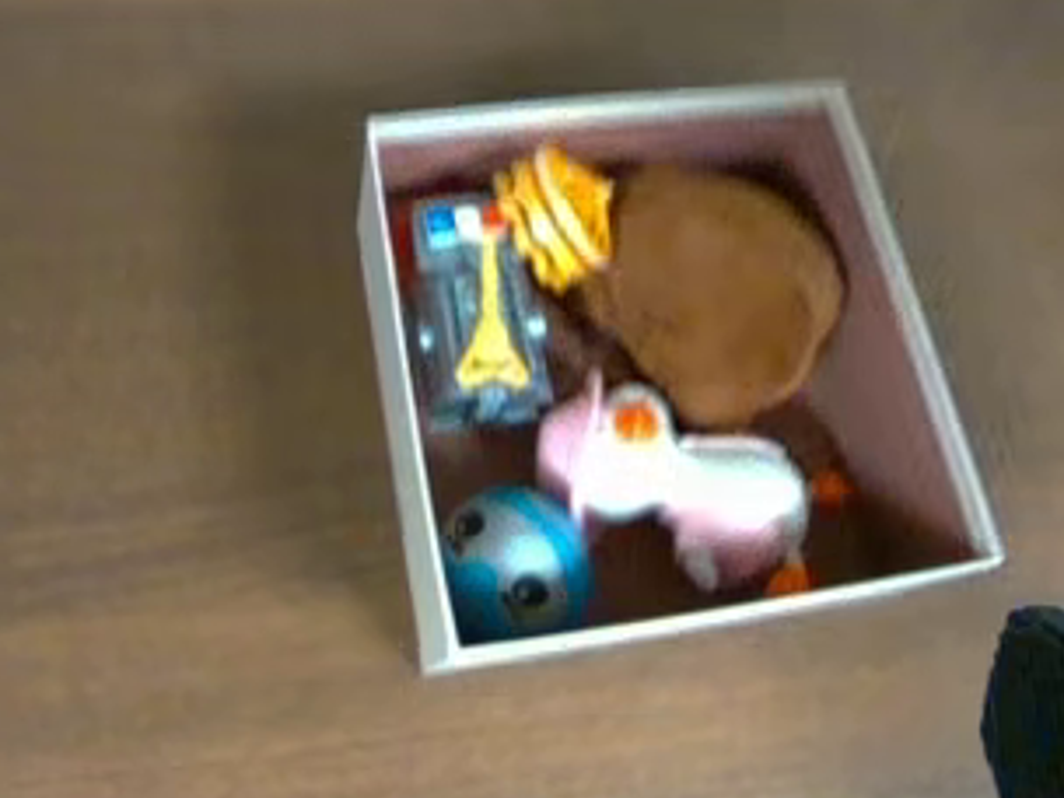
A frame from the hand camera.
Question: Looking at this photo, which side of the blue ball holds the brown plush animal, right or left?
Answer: right

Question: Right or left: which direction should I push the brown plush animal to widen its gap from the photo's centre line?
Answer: right

